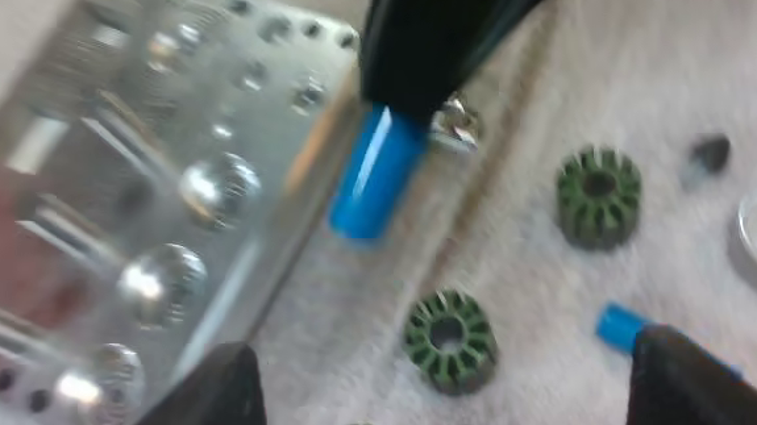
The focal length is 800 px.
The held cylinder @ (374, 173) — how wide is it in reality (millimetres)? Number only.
15
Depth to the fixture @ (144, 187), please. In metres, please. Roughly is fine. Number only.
0.39
